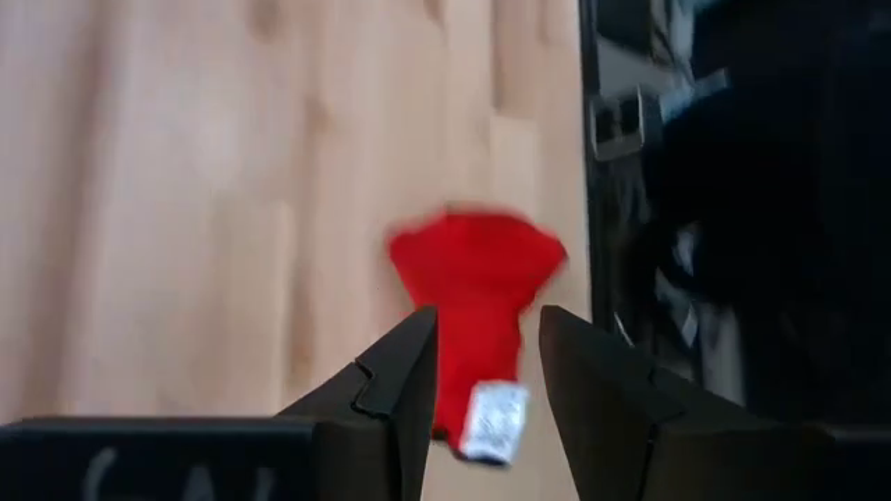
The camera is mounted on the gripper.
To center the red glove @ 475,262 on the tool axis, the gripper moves 0.4 centimeters right and 3.4 centimeters down.
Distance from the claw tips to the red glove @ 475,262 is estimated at 14.2 centimeters.
